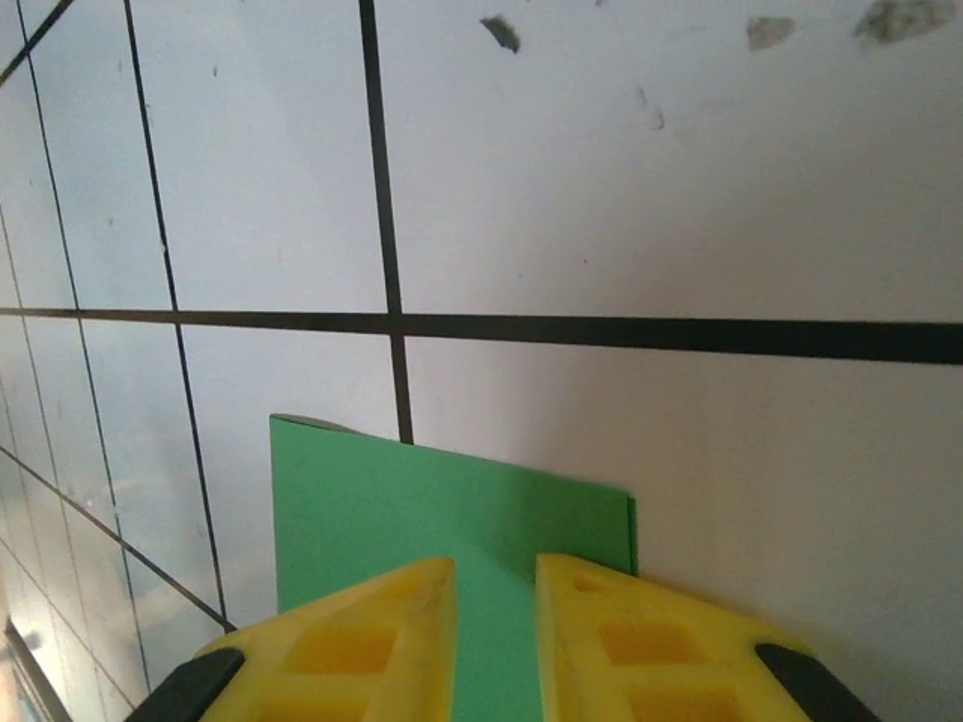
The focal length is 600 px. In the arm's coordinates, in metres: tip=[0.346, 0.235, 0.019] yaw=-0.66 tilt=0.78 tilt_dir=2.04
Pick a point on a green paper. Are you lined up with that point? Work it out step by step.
Green paper: pixel (366, 504)
Where the gripper would land if it went straight down: (517, 573)
Gap right in the image ≈ -0.040 m
Gap up in the image ≈ 0.002 m
Image right, in the arm's axes = (cos(yaw), sin(yaw)) = (cos(-0.66), sin(-0.66)) = (0.790, -0.613)
Image up, in the arm's axes = (-sin(yaw), cos(yaw)) = (0.613, 0.790)
Move = gap right × image right + gap up × image up = -0.040 × (0.790, -0.613) + 0.002 × (0.613, 0.790) = (-0.030, 0.026) m
Goal = tip + move = (0.346, 0.235) + (-0.030, 0.026) = (0.316, 0.261) m
Length of the move = √((-0.030)² + 0.026²) = 0.040 m
Lined up (within 0.02 m)? 0.040 ≥ 0.02, so no
